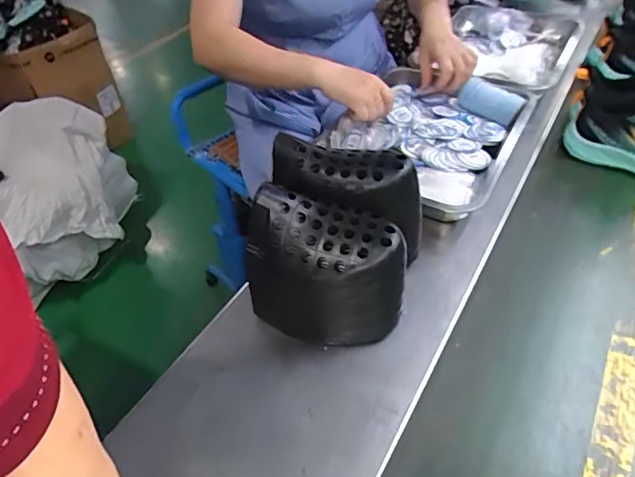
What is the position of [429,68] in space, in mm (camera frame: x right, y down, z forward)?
(194, -295, 853)

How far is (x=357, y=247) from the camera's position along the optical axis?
18.29 inches

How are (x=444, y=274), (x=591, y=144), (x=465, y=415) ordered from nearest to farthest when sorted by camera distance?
(x=465, y=415)
(x=444, y=274)
(x=591, y=144)

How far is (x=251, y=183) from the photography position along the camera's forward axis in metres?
1.018

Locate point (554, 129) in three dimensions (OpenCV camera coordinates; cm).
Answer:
(37.8, -17.3, 78.5)

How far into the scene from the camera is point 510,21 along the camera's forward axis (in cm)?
92.1

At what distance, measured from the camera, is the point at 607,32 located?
2.877 feet

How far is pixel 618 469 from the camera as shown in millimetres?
447

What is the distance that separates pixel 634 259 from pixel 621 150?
185 millimetres

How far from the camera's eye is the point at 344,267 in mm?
469

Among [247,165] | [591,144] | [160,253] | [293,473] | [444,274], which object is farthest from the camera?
[160,253]

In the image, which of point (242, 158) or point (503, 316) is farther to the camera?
point (242, 158)

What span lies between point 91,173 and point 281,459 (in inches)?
46.68

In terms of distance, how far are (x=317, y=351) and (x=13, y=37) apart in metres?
1.747

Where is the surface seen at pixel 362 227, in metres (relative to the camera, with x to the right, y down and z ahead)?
(0.044, -0.011, 0.476)

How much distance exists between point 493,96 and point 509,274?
32.4 centimetres

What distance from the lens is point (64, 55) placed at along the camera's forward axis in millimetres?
1719

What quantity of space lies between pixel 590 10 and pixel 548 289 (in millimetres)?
928

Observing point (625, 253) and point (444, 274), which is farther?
point (625, 253)

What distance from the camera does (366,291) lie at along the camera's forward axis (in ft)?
1.490

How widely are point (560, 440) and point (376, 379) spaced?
0.183 metres

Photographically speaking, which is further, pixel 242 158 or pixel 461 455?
pixel 242 158

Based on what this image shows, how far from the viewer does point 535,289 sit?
607 mm
